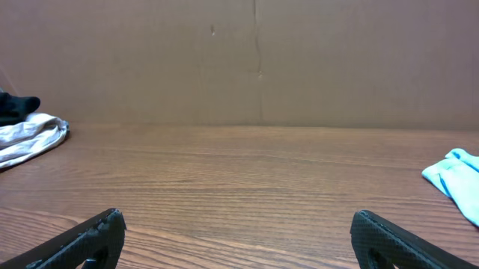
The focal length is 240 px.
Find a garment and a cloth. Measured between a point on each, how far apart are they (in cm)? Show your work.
Garment: pixel (17, 107), depth ≈ 59.5 cm
Cloth: pixel (28, 137), depth ≈ 59.1 cm
Offset in the image plane ≈ 8.2 cm
Depth offset = 59.5 - 59.1 = 0.4 cm
Distance = √(offset in the image plane² + depth offset²) = √(8.2² + 0.4²) = 8.2 cm
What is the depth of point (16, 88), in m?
0.783
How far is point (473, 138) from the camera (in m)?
0.495
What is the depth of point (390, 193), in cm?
37.2
